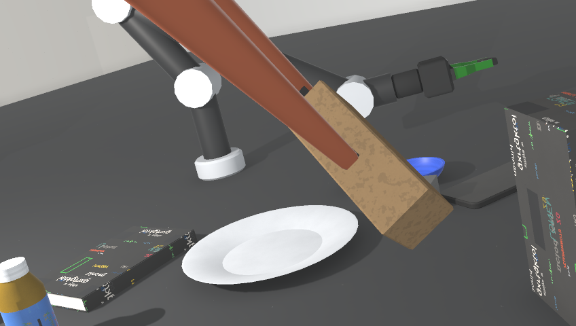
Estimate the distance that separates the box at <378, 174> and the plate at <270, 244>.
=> 56 centimeters
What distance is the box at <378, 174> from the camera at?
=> 26 centimeters
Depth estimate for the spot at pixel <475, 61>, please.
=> 113 centimeters
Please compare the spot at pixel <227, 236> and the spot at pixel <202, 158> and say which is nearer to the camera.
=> the spot at pixel <227, 236>
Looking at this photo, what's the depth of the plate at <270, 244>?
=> 81 centimeters
